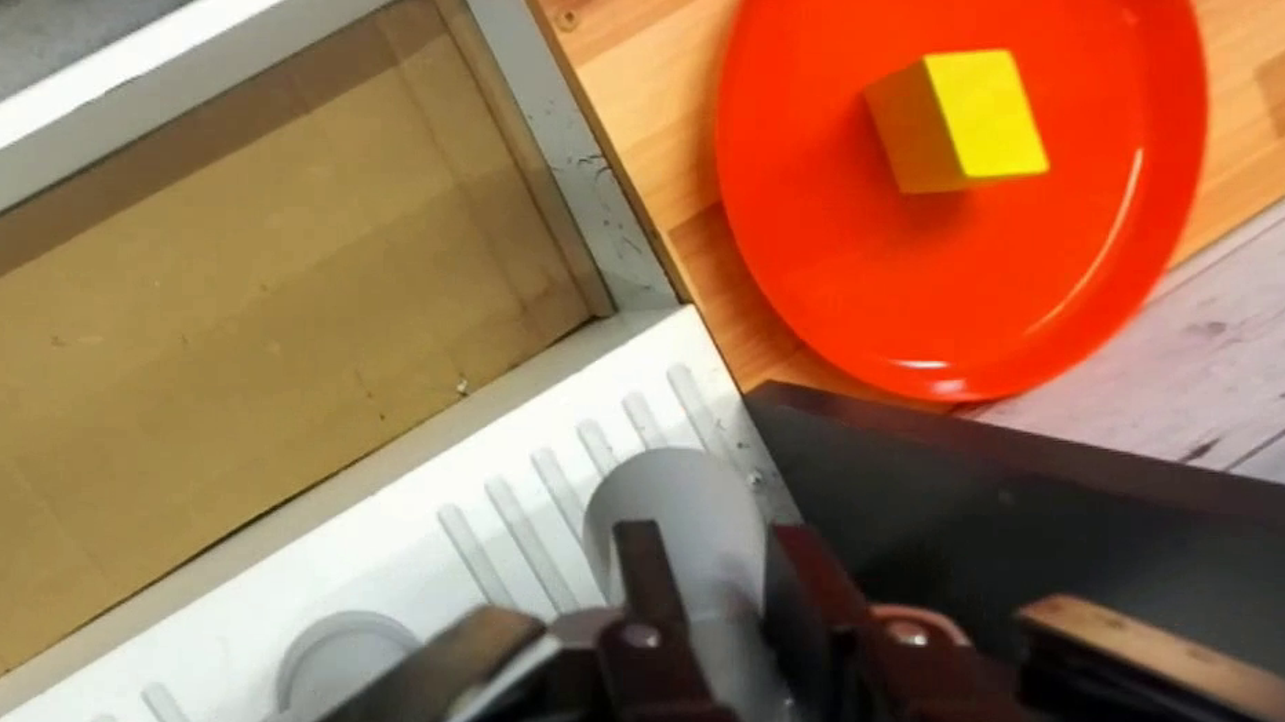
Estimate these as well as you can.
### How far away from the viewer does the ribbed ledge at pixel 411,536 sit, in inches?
13.4 in

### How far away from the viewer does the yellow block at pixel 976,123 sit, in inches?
11.6 in

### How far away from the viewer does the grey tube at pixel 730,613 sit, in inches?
6.1 in

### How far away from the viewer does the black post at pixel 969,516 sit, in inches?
9.1 in

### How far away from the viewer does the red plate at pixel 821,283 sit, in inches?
13.2 in

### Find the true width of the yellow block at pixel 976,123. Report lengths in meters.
0.046 m

